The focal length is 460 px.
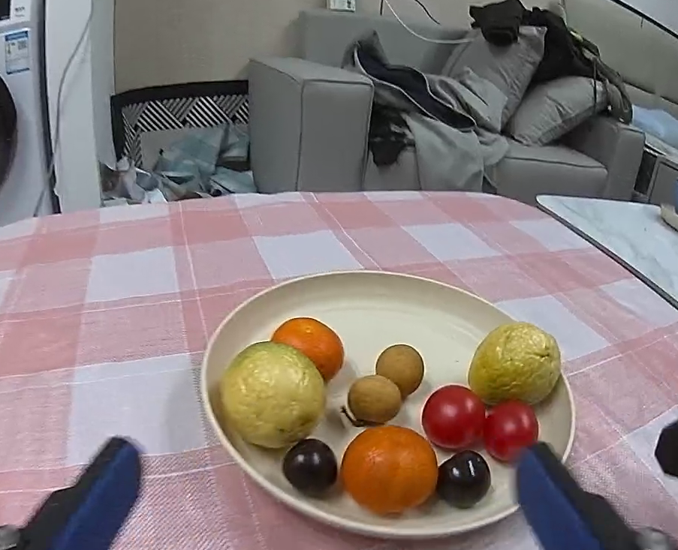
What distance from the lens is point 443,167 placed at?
1491mm

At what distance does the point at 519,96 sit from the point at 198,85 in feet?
4.429

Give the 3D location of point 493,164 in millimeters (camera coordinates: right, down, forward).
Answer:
(540, -393, 1529)

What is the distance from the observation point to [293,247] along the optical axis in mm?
470

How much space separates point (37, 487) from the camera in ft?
0.648

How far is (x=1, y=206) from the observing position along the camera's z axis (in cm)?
125.1

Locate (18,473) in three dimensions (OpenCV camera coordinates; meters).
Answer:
(-0.186, 0.111, 0.202)

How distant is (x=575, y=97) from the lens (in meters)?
1.646

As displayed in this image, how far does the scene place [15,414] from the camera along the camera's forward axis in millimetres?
239

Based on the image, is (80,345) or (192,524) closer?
(192,524)

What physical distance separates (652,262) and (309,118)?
3.342 feet

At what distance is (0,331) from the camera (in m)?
0.308

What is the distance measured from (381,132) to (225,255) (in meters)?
1.108

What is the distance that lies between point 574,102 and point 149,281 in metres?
1.854

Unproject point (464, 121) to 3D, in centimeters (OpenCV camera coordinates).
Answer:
(43.5, -54.1, 151.0)

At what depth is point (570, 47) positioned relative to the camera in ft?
5.250

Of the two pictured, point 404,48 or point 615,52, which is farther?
point 615,52

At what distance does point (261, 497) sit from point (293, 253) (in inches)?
10.87

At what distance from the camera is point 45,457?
0.217m

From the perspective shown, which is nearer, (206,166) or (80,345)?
(80,345)

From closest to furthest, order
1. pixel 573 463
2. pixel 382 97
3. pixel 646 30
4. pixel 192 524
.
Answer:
pixel 192 524
pixel 573 463
pixel 382 97
pixel 646 30

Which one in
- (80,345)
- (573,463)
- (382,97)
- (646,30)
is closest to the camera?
(573,463)

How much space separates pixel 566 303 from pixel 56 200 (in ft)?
5.106
